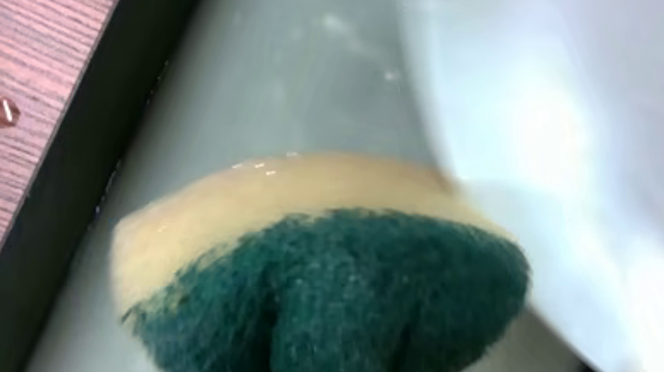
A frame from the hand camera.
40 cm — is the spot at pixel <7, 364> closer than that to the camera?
Yes
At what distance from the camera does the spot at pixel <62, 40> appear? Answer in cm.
18.2 cm
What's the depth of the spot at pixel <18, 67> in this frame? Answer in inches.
7.1 in
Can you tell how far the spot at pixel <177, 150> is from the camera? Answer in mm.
180 mm
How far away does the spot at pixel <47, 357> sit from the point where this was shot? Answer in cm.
17.0 cm
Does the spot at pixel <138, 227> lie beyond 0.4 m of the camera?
No
